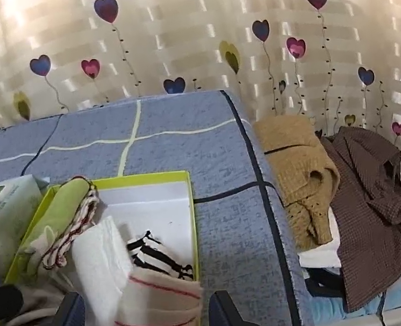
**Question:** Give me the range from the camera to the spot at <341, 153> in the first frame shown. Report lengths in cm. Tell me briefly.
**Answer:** I'd estimate 68.5cm.

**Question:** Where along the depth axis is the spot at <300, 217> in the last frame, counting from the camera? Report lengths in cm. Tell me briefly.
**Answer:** The camera is 44.2cm from the spot at <300, 217> in the last frame.

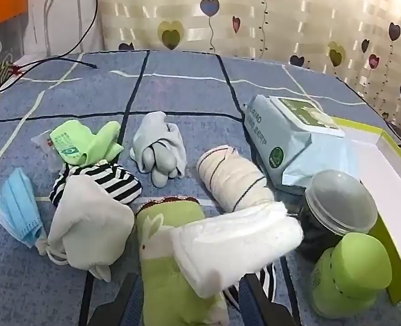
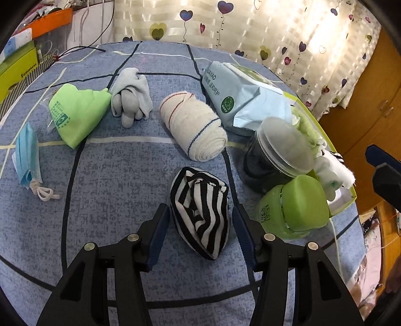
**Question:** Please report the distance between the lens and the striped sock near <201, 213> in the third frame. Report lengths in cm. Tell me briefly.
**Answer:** 10.8cm, roughly.

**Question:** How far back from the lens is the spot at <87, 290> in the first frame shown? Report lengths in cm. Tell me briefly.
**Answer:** I'd say 19.0cm.

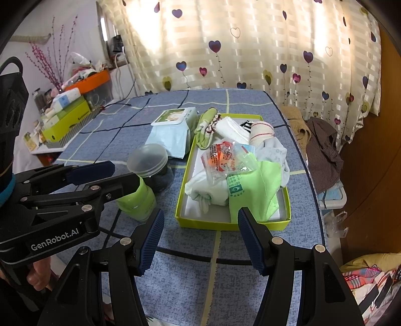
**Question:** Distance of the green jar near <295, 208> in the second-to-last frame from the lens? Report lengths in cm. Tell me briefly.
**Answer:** I'd say 9.4cm.

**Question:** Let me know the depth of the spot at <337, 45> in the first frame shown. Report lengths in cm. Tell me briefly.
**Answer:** Maybe 62.2cm.

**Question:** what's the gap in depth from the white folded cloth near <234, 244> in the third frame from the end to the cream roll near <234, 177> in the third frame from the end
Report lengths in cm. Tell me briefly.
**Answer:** Approximately 6.8cm.

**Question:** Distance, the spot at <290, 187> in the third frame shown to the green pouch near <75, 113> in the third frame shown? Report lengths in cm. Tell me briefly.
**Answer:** About 24.0cm apart.

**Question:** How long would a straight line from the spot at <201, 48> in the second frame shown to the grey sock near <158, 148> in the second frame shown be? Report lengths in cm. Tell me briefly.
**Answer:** About 46.4cm.

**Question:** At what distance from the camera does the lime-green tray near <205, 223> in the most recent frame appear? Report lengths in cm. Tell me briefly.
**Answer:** Close to 18.5cm.

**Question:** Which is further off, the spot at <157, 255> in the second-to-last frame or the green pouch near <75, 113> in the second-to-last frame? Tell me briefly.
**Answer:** It would be the green pouch near <75, 113> in the second-to-last frame.

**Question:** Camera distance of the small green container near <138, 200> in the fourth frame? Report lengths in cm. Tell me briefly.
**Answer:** Maybe 19.4cm.

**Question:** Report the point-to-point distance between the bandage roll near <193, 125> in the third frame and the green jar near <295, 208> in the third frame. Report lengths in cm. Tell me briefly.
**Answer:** Roughly 10.9cm.

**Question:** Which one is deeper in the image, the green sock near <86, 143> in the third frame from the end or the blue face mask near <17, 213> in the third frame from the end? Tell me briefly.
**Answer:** The green sock.

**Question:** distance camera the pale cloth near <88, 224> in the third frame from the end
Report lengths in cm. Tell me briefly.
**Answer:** Close to 18.2cm.

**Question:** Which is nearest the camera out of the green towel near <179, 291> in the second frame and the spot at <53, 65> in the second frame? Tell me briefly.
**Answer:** It's the green towel near <179, 291> in the second frame.

